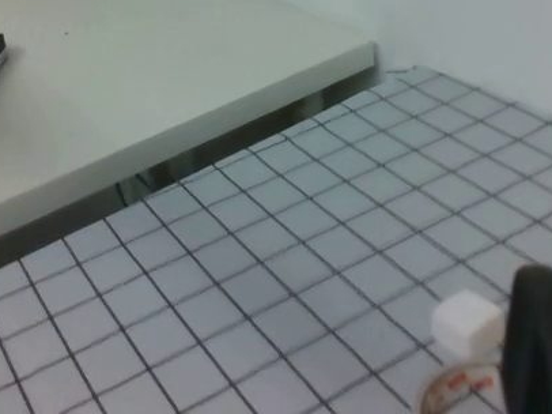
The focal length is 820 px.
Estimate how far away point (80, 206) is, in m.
0.685
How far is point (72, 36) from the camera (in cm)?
90.6
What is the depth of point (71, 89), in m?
0.789
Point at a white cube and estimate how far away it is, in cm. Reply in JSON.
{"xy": [468, 326], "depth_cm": 45.2}
